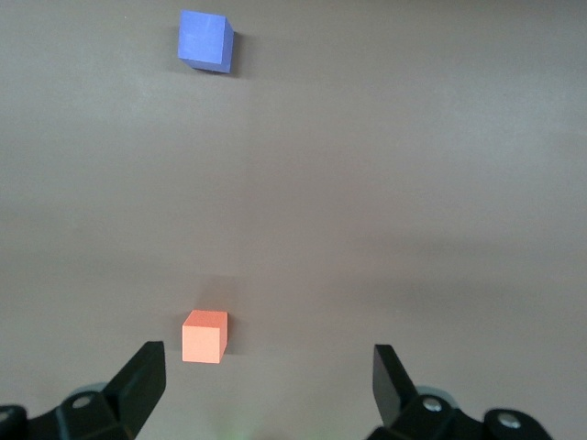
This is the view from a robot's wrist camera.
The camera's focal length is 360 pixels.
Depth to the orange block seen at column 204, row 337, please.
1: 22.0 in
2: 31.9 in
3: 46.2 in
1
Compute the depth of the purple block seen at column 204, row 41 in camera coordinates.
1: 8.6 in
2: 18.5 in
2
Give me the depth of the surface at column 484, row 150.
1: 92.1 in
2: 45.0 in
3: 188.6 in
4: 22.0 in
4
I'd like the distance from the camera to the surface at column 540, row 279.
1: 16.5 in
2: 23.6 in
2
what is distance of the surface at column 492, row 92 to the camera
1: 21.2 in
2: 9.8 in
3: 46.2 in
1
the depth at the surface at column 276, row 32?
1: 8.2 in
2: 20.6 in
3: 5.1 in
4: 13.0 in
2
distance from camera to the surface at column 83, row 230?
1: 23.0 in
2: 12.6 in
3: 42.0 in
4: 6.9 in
1
